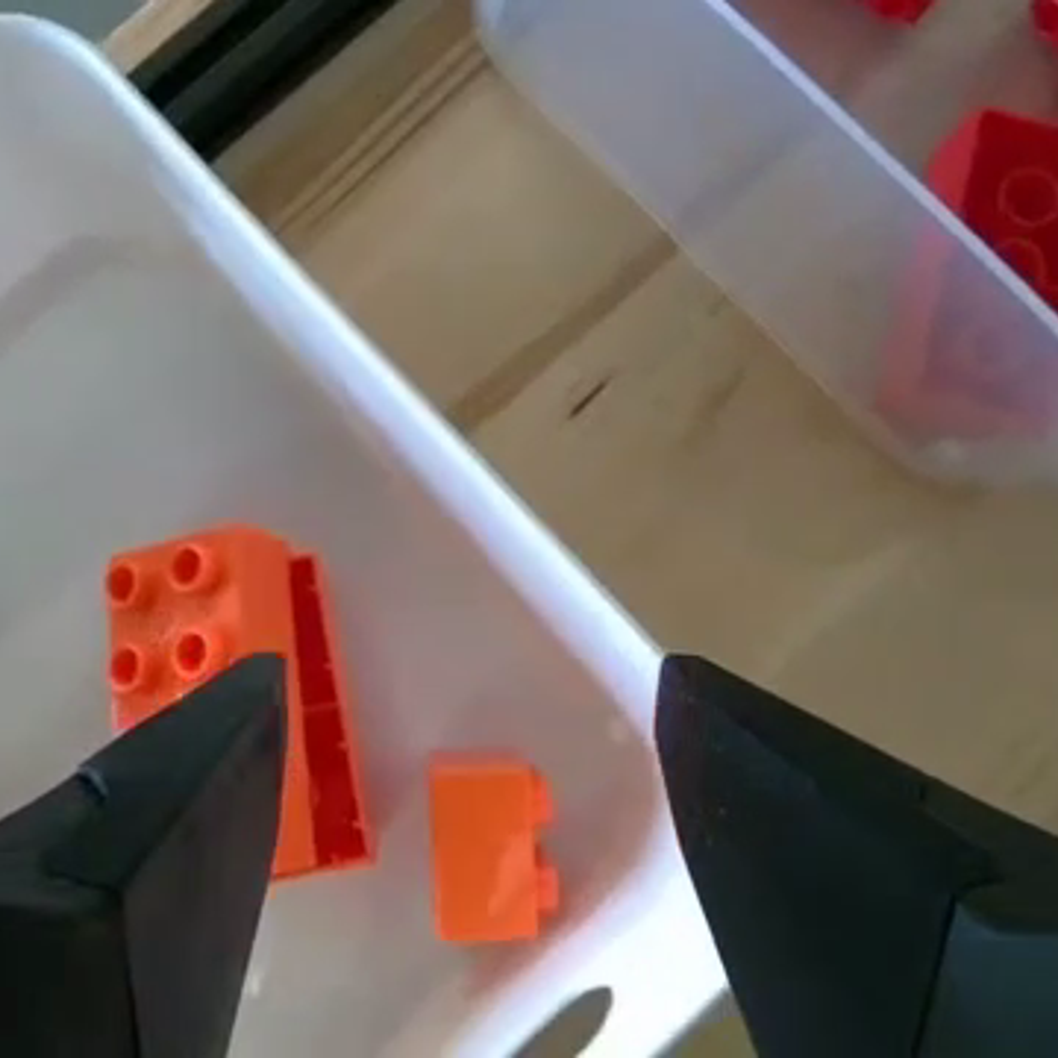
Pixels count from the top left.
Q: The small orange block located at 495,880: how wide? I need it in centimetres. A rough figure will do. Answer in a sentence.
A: In reality, the small orange block located at 495,880 is 2 centimetres wide.
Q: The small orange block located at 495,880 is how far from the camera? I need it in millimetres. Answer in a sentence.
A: The small orange block located at 495,880 has a depth from the camera of 178 millimetres.
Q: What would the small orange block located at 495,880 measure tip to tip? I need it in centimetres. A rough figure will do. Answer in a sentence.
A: The estimate for the length of the small orange block located at 495,880 is 3 centimetres.
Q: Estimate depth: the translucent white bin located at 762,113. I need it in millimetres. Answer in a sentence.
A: The camera sees the translucent white bin located at 762,113 at a depth of 161 millimetres.
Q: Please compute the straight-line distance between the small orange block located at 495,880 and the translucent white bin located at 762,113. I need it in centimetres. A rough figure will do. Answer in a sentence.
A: The real-world distance between the small orange block located at 495,880 and the translucent white bin located at 762,113 is approximately 14 centimetres.
